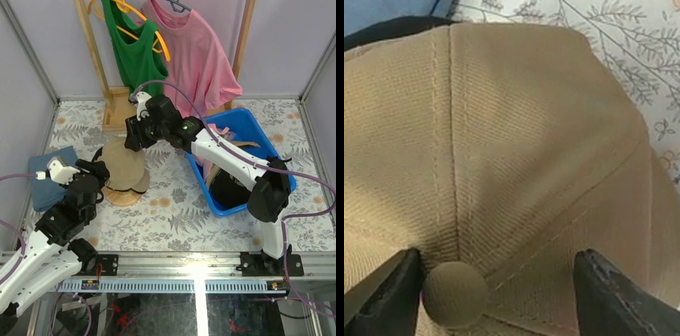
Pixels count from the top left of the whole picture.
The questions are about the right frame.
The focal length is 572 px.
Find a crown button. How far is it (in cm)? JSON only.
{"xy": [456, 292], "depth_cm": 14.4}
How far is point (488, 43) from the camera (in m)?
0.175
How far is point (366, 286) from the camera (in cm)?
11.1
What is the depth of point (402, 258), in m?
0.133
